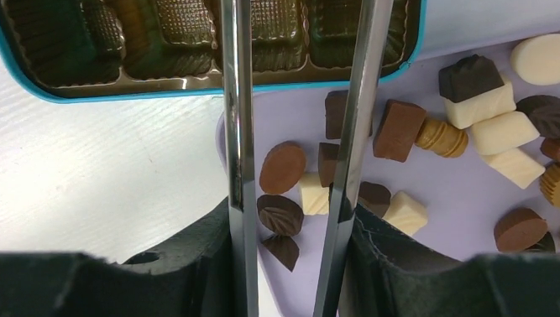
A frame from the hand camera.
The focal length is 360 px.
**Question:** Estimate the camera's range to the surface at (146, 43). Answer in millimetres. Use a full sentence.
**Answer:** The z-distance from the camera to the surface at (146, 43) is 193 millimetres.

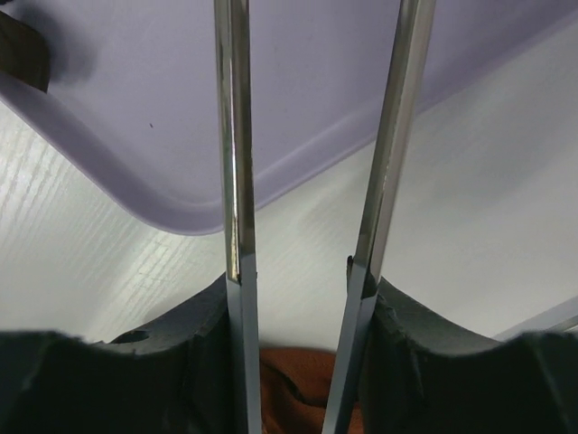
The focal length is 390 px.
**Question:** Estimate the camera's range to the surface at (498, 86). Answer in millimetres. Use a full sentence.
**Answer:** The z-distance from the camera to the surface at (498, 86) is 131 millimetres.

